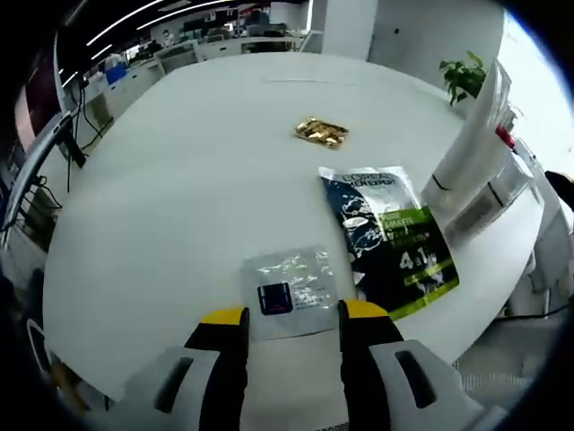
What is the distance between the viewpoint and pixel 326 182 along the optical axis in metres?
0.19

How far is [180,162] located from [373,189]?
0.23 m

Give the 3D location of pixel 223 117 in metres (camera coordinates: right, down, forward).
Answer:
(-0.109, -0.158, 0.264)

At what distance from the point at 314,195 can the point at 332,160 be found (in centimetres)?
6.0

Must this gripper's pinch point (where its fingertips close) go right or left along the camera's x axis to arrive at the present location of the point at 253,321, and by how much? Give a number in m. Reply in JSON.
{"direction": "left", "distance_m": 0.024}

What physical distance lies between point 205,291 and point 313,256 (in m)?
0.09

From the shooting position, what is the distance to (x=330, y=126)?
254 millimetres

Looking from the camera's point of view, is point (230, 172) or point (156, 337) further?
point (230, 172)

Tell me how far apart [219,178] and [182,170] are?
55mm

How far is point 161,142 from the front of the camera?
23.0cm

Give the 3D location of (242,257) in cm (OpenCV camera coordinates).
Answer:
(-3.8, 3.3, 14.3)

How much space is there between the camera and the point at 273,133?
0.24 m

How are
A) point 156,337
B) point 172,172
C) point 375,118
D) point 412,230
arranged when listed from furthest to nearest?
point 375,118 → point 172,172 → point 412,230 → point 156,337

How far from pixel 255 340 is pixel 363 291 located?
8.7 centimetres

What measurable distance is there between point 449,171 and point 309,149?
165 mm

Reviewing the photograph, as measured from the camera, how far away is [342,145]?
0.756 feet

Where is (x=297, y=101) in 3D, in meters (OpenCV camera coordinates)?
(0.011, -0.209, 0.304)

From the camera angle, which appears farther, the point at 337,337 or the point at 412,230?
the point at 412,230

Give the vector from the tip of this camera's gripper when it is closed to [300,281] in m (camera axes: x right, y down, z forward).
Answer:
(0.010, -0.001, 0.011)

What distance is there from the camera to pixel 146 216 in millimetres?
158

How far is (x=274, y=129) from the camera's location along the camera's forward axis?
0.24 m

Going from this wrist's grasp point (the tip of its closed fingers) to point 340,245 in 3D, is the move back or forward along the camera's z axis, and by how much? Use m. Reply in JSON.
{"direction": "forward", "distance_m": 0.028}

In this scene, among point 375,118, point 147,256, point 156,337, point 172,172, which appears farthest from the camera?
point 375,118

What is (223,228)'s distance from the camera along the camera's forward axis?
0.16m

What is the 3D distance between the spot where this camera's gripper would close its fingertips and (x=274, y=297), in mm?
13

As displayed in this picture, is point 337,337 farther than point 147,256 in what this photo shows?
No

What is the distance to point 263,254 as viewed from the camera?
14.5cm
